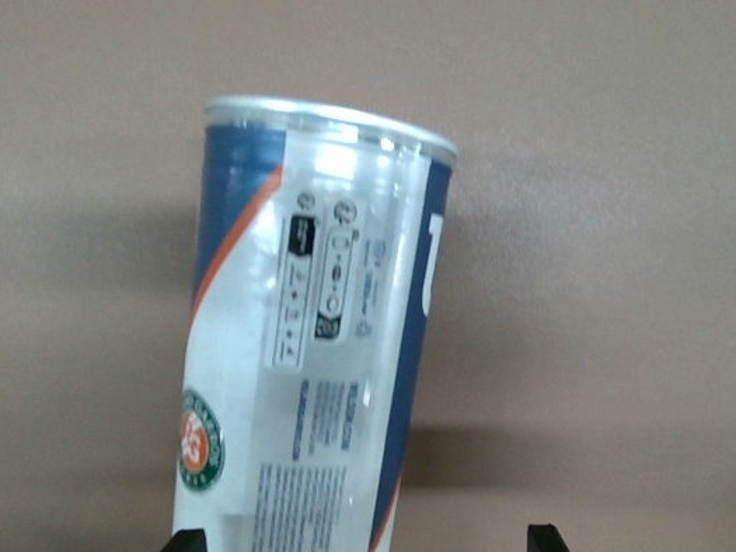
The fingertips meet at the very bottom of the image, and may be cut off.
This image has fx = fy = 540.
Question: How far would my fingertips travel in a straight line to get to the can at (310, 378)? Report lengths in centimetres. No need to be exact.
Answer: That's about 6 cm.

